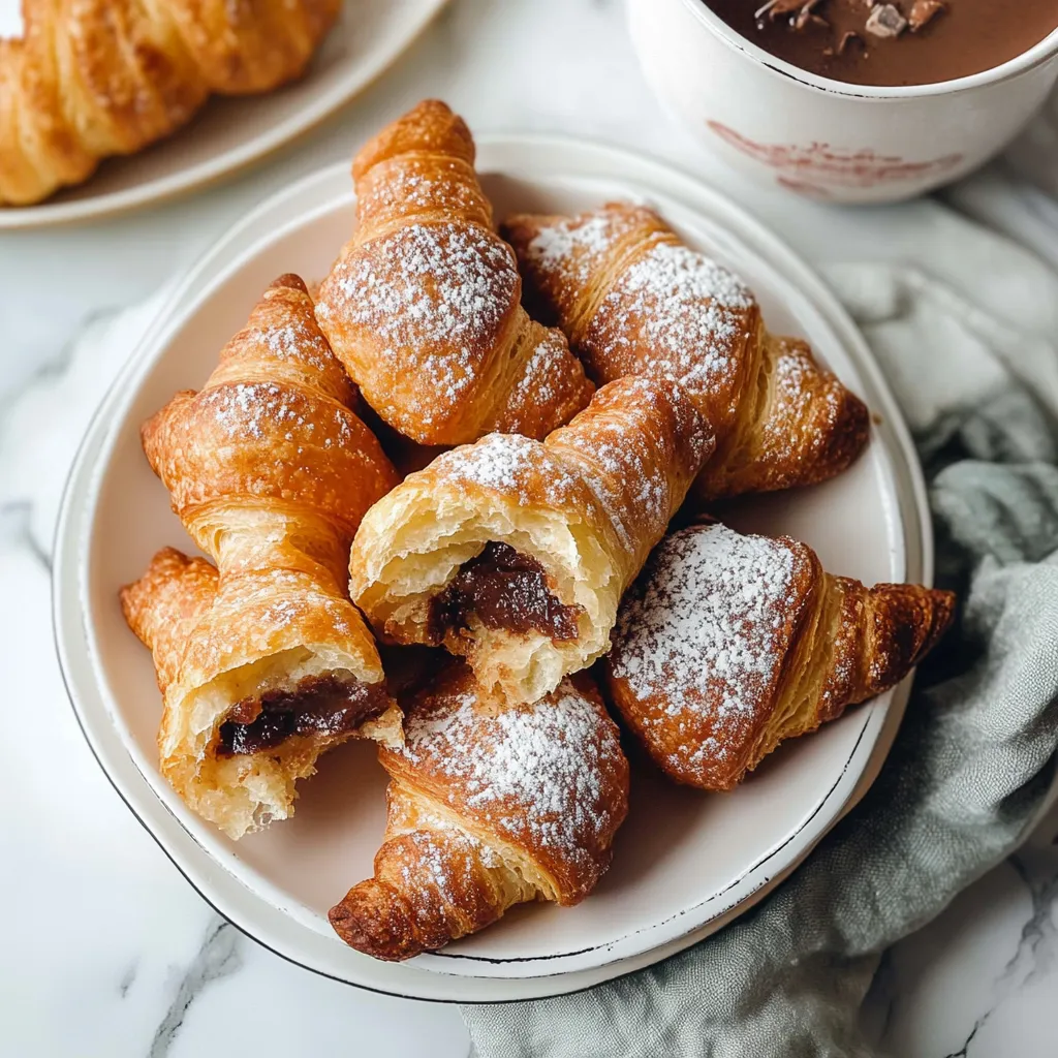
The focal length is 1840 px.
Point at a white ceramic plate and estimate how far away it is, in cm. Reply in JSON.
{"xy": [347, 791], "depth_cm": 53.7}
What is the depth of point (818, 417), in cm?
54.1
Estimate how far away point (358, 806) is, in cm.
53.6
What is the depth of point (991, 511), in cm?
58.1
